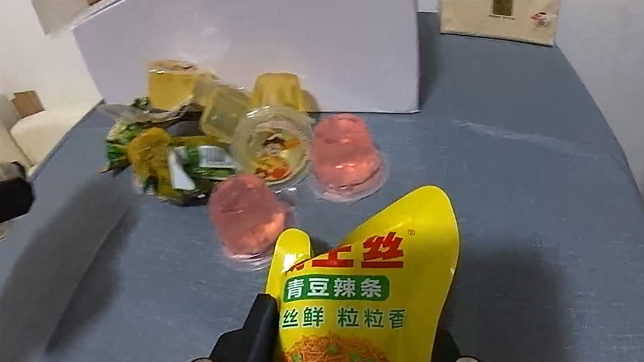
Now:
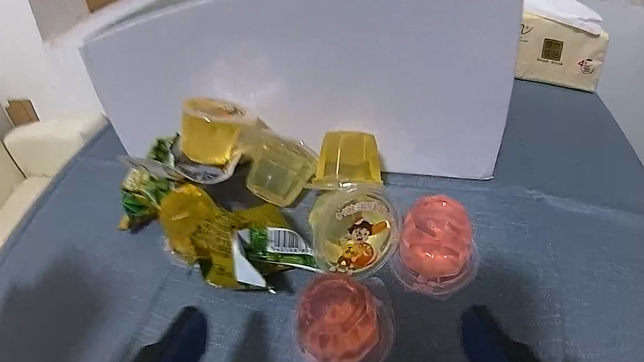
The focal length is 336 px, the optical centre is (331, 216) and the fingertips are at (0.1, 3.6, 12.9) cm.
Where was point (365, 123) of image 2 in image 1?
[294, 68]
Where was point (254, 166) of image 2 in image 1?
[207, 111]
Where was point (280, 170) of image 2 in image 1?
[225, 111]
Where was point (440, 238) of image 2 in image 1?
[338, 147]
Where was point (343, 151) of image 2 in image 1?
[270, 89]
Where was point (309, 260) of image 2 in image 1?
[234, 173]
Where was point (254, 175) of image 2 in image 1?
[206, 118]
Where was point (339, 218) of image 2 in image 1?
[254, 134]
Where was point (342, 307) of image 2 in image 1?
[242, 197]
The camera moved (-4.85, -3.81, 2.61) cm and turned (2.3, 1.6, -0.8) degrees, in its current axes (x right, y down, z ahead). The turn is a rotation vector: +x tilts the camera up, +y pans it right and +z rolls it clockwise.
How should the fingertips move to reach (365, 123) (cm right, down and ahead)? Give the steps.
In image 1: (294, 68)
Lens distortion: small
Corrected for the turn = (294, 68) rotated by (-2.3, -1.6, 0.8) degrees = (287, 83)
Disparity in x = 287 - 365 = -78 px
Pixels from centre = 287 - 331 = -44 px
Depth = (focal length · move right - pixels from centre · move ahead) / disparity = (336 · (-4.85) - (-44) · 2.61) / (-78) = (-1629.6 - (-114.84)) / (-78) = -1514.76 / (-78) = 19.4 cm
Right of the camera ≈ 2.0 cm
Down from the camera ≈ -5.6 cm
Offset = (right, down, depth) - fingertips = (2.0, -5.6, 19.4) - (0.1, 3.6, 12.9) = (1.9, -9.2, 6.5) cm
Between the fingers? no
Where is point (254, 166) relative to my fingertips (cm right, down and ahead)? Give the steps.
In image 1: (207, 111)
Lens distortion: too large to triangulate
Depth by eye ≈ 18.7 cm
Right of the camera ≈ -4.4 cm
Down from the camera ≈ -2.9 cm
Offset = (right, down, depth) - fingertips = (-4.4, -2.9, 18.7) - (0.1, 3.6, 12.9) = (-4.5, -6.5, 5.8) cm
Between the fingers? no
